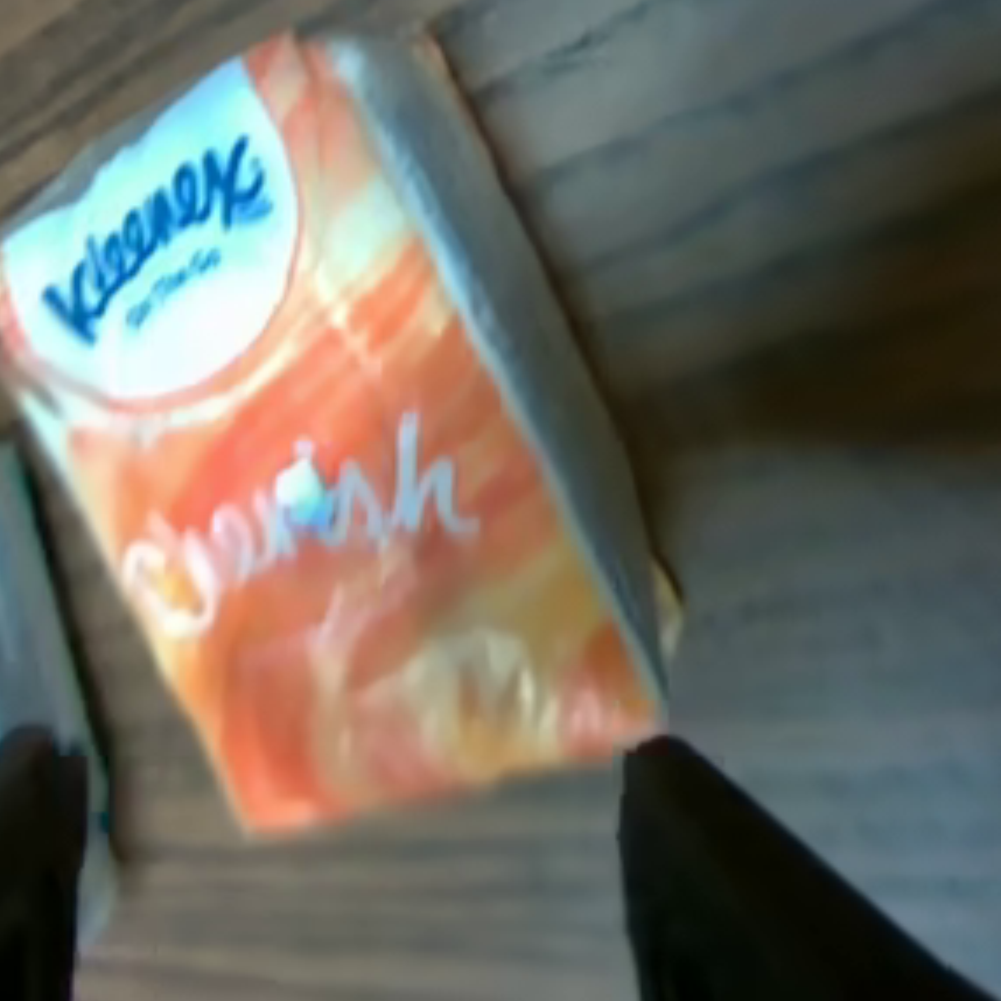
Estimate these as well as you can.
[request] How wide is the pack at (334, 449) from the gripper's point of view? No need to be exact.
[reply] About 55 mm across.
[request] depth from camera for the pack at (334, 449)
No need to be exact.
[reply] Around 108 mm.
